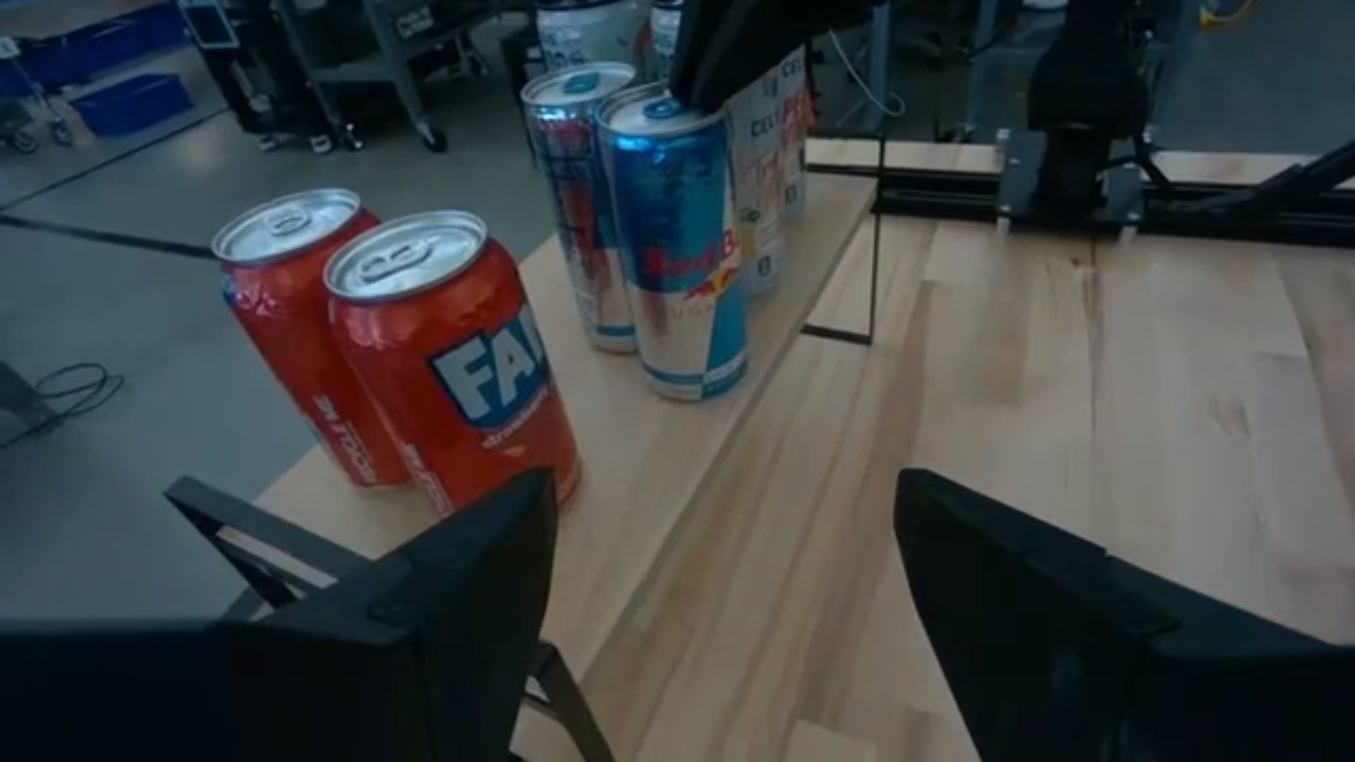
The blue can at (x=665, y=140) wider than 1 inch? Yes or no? yes
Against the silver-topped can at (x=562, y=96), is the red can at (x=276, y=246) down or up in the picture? down
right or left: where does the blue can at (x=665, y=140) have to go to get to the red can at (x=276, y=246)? left
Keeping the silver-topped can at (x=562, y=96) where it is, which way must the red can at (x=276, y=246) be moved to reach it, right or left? right
